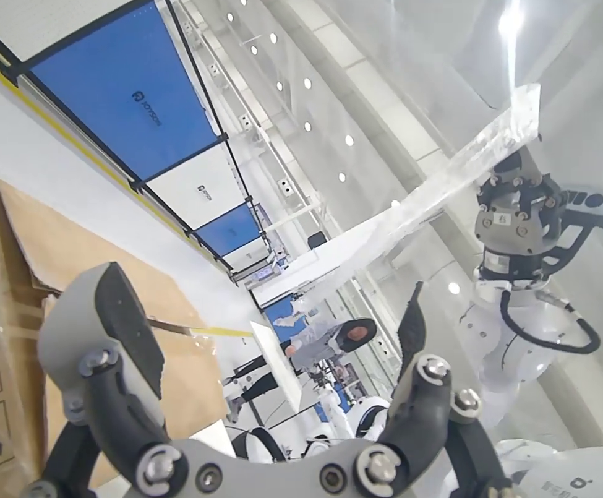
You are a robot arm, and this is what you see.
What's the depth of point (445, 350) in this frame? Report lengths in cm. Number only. 9.2
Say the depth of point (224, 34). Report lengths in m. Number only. 7.390
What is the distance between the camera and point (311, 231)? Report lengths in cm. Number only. 724.8
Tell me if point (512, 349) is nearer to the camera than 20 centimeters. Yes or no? no
